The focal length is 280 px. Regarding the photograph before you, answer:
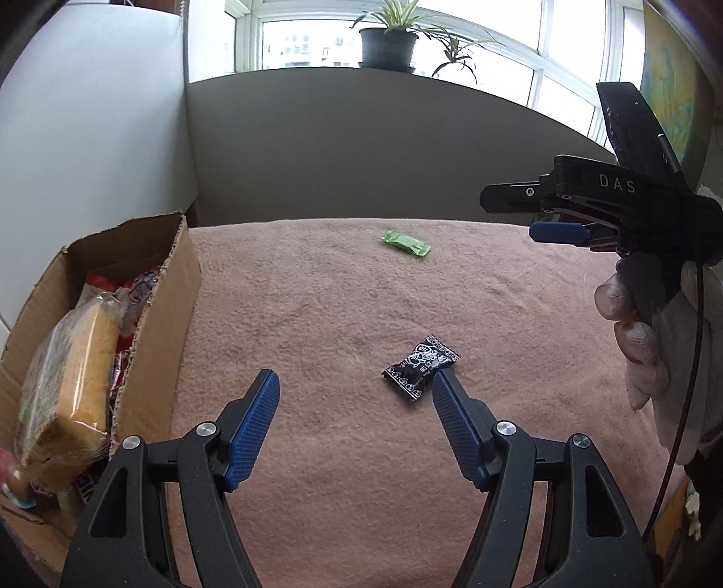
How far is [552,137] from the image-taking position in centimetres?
62.7

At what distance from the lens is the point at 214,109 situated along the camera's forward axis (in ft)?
1.632

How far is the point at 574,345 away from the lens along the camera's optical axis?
0.657 feet

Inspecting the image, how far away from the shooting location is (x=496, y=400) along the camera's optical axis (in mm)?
164

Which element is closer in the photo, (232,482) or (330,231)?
(232,482)

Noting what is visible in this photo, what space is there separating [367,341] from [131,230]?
0.228 m

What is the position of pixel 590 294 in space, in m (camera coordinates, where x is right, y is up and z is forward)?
(0.291, 0.008, 0.256)

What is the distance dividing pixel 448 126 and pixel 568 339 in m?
0.650

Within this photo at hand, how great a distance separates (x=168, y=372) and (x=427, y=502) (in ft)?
0.555

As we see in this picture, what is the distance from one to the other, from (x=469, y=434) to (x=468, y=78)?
1.710 metres

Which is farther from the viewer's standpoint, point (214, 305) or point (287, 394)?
point (214, 305)

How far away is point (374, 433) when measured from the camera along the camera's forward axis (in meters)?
0.148

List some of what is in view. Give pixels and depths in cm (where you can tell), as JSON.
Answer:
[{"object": "potted plant", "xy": [388, 43]}, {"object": "green wrapped candy", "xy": [405, 243], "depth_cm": 27.4}, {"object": "pink cloth", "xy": [339, 452], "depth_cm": 13.7}, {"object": "cardboard box", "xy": [156, 316], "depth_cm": 12.7}, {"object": "black wrapped candy", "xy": [420, 367], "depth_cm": 17.3}]

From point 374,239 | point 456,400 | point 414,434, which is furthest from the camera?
point 374,239

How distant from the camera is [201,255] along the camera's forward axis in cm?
24.7

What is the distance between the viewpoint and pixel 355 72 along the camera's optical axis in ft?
1.629

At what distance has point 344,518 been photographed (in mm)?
110

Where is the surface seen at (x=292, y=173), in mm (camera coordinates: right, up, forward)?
(-169, 334, 663)
